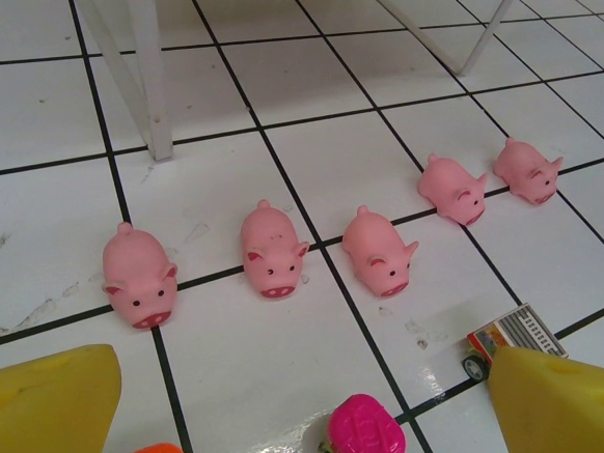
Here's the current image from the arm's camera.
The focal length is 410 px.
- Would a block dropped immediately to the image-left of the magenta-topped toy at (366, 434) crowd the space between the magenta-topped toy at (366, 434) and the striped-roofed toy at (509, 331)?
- no
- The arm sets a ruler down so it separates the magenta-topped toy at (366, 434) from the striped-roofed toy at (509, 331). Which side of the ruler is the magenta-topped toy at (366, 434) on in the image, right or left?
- left
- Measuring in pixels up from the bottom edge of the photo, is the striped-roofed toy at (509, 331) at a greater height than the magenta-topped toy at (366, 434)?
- yes
